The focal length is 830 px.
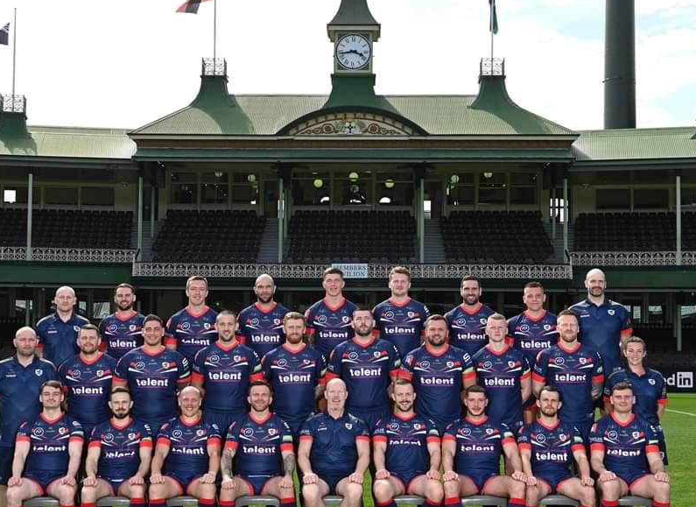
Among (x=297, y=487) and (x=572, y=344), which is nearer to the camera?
(x=572, y=344)

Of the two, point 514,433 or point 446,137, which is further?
point 446,137

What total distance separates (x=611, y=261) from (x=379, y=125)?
34.6ft

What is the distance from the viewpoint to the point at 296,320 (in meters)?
8.22

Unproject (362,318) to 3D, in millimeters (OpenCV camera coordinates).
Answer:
(139, 636, 8123)

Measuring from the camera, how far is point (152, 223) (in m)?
34.2

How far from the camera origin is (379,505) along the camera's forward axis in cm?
731

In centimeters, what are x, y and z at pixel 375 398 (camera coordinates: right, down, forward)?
(27, 144, 818)

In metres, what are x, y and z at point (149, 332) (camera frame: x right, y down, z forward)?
(-1.93, 0.77, 8.13)

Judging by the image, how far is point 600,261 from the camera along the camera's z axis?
32.3m

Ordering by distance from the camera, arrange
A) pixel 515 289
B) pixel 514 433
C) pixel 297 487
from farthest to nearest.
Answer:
1. pixel 515 289
2. pixel 297 487
3. pixel 514 433

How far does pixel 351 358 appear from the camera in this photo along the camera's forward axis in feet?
26.8

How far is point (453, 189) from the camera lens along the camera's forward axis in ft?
118

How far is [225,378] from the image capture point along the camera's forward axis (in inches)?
324

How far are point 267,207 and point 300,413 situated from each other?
28.1 metres

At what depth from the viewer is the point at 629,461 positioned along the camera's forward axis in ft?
24.3

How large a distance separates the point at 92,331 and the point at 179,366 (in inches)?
35.1

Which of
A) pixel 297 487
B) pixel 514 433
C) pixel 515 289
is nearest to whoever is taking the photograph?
pixel 514 433

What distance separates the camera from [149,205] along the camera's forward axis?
36.1m

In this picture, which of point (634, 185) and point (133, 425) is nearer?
point (133, 425)

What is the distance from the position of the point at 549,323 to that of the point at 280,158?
80.1 feet

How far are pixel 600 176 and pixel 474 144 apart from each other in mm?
6722

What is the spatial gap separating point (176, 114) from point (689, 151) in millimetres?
21819
